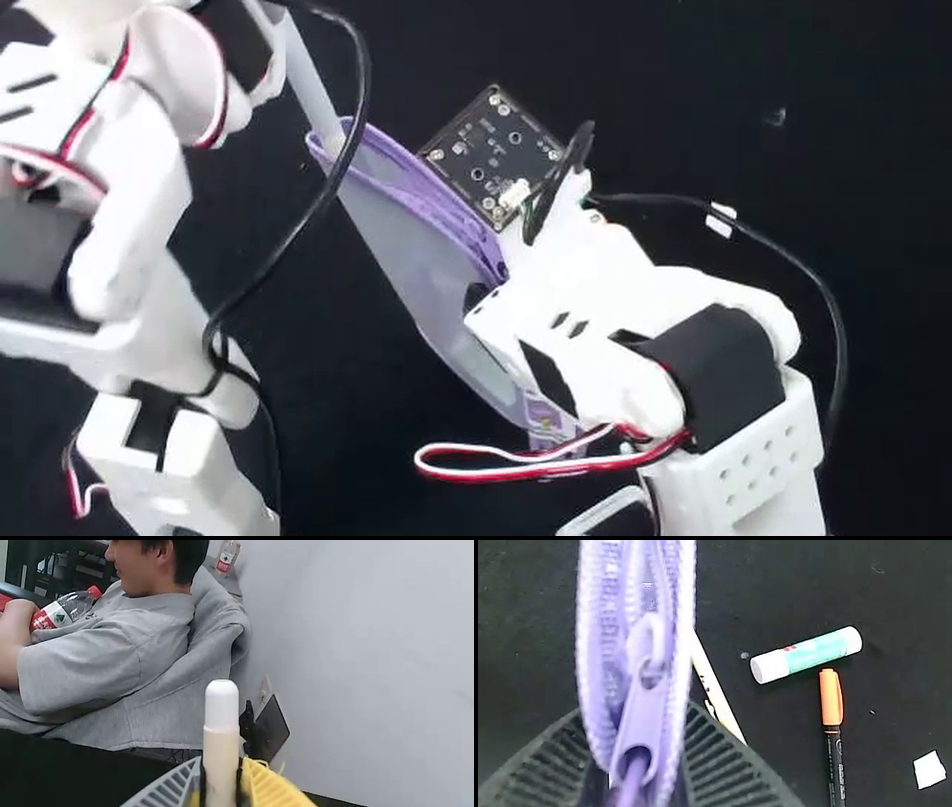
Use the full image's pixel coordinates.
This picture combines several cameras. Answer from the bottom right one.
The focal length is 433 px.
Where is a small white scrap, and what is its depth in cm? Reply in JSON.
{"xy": [928, 769], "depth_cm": 32.1}
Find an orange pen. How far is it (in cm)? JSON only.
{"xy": [831, 742], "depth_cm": 31.3}
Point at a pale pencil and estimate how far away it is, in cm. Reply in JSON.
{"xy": [714, 688], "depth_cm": 31.1}
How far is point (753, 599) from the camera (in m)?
0.328
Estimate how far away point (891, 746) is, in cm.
32.1
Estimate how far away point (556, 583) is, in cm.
31.3
